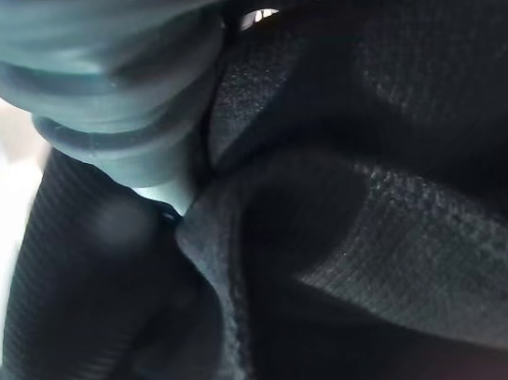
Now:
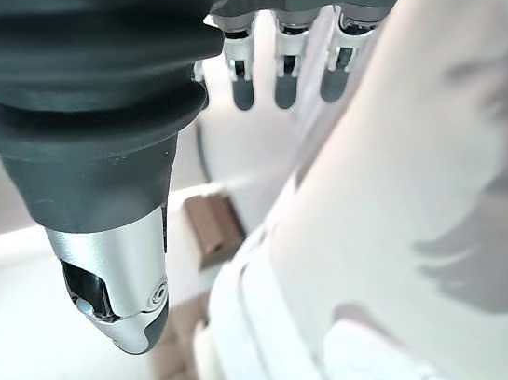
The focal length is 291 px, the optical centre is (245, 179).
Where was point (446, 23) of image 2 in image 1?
out of view
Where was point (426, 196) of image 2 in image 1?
out of view
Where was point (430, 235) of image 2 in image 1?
out of view
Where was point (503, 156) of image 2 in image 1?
out of view
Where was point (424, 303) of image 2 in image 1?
out of view
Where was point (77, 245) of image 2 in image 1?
moved
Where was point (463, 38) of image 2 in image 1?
out of view
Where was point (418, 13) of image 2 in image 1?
out of view
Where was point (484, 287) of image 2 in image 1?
out of view
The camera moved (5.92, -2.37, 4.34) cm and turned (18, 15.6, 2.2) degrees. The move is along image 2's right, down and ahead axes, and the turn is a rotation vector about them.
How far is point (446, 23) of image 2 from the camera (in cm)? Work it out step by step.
Same point in image 1: out of view, so can't triangulate
Estimated depth: about 36.5 cm
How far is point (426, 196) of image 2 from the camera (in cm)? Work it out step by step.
Same point in image 1: out of view, so can't triangulate
Estimated depth: about 34.4 cm
